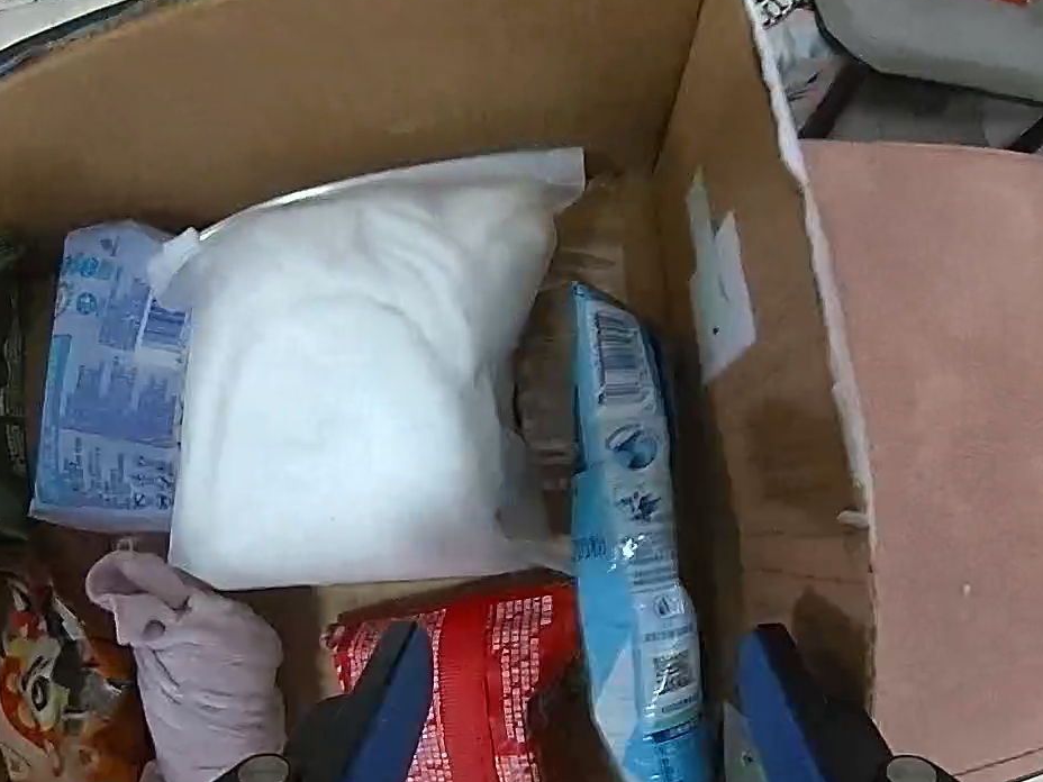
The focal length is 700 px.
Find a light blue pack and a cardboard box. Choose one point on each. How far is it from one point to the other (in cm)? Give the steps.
Light blue pack: at (641, 552), depth: about 15.8 cm
Cardboard box: at (410, 69), depth: about 14.4 cm
Difference across the image: about 12.7 cm
Depth difference = 15.8 - 14.4 = 1.4 cm
Total distance = sqrt(difference across the image^2 + depth difference^2) = sqrt(12.7^2 + 1.4^2) = 12.8 cm
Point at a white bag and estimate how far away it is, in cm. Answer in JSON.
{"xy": [354, 383], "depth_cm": 14.6}
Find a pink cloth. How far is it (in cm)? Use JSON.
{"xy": [197, 675], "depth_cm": 15.7}
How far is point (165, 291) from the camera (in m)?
0.172
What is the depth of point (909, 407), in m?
0.215
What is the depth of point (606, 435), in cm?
16.6
